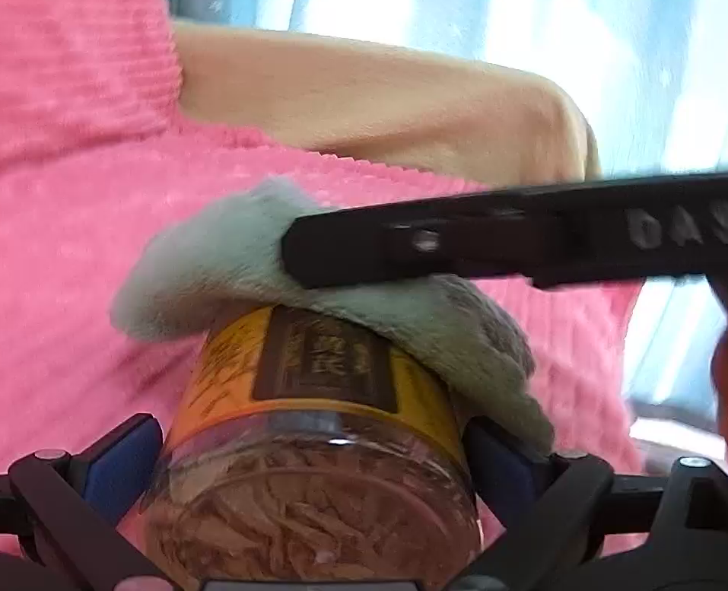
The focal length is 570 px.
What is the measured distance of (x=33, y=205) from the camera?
14.21 inches

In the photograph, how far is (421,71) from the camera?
60.1 cm

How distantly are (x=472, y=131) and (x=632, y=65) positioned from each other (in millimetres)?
270

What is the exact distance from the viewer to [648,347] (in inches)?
32.40

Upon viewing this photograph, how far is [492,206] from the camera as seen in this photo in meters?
0.104

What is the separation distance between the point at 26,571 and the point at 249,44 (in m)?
0.684

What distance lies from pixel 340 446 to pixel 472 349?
0.139 feet

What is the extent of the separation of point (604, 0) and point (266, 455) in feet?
2.464

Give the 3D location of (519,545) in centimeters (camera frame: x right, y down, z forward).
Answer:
(2.2, 3.4, 6.9)

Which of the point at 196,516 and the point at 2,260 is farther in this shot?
the point at 2,260

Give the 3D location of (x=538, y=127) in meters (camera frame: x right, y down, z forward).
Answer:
(0.197, -0.185, 0.587)

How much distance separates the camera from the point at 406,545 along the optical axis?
0.094 m

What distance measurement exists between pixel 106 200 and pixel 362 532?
0.376 m

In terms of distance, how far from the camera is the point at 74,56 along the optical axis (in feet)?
1.552

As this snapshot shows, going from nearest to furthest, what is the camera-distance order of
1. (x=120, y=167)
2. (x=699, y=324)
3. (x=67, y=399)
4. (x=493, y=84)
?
(x=67, y=399)
(x=120, y=167)
(x=493, y=84)
(x=699, y=324)

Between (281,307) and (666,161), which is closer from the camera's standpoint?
(281,307)

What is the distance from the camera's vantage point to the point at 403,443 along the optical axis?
0.314ft

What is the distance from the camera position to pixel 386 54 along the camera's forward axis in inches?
23.85

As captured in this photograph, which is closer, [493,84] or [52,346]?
[52,346]

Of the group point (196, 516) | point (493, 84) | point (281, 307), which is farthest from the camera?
point (493, 84)

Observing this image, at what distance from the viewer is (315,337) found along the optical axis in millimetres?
116

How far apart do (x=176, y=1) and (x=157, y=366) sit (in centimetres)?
69.3

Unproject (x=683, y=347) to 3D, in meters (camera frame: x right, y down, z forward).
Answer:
(0.522, 0.085, 0.807)
